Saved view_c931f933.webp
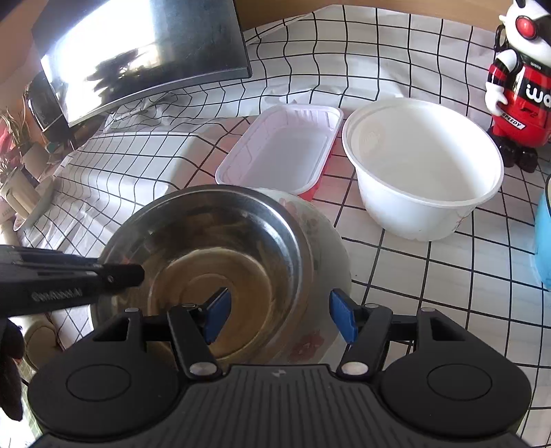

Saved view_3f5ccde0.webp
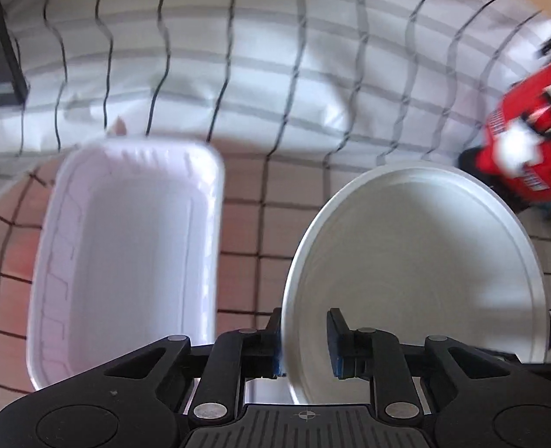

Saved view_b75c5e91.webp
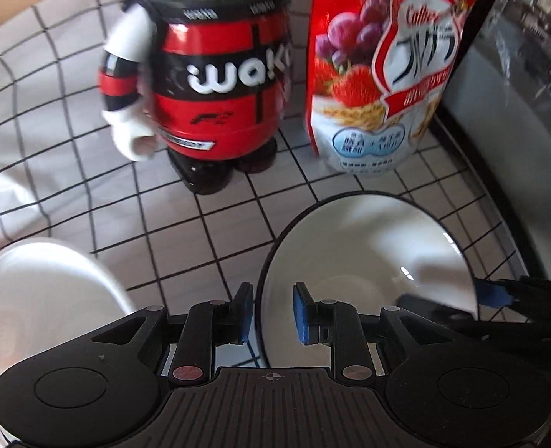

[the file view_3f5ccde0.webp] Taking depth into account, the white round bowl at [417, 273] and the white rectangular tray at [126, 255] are 183mm apart.
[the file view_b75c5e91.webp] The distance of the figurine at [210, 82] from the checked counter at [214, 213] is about 120mm.
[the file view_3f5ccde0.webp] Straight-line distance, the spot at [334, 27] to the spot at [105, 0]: 166mm.
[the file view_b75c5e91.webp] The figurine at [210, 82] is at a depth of 128mm.
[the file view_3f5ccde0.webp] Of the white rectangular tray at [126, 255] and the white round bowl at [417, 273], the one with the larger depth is the white rectangular tray.
